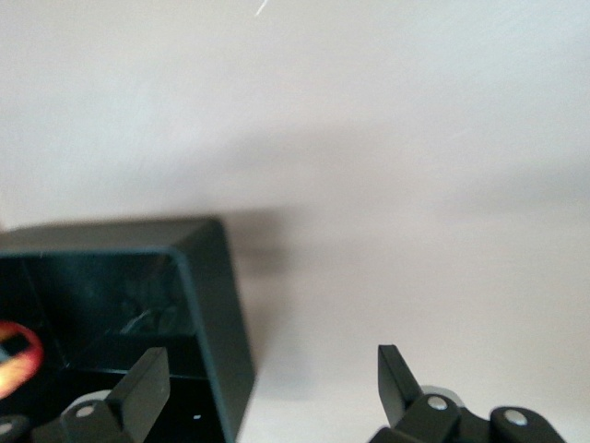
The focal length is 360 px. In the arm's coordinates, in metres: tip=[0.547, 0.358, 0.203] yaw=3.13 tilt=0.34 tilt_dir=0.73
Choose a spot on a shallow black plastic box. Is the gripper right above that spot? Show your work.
Shallow black plastic box: at (107, 293)
Spot straight below the gripper: (337, 215)
Error right in the image ≈ -0.274 m
Error up in the image ≈ -0.112 m
Image right, in the arm's axes = (cos(yaw), sin(yaw)) = (cos(3.13), sin(3.13)) = (-1.000, 0.012)
Image up, in the arm's axes = (-sin(yaw), cos(yaw)) = (-0.012, -1.000)
Move = error right × image right + error up × image up = -0.274 × (-1.000, 0.012) + (-0.112) × (-0.012, -1.000) = (0.275, 0.109) m
New position = tip + move = (0.547, 0.358) + (0.275, 0.109) = (0.822, 0.467) m
Distance to move = √(0.275² + 0.109²) = 0.296 m
Lined up (within 0.02 m)? 0.296 ≥ 0.02, so no
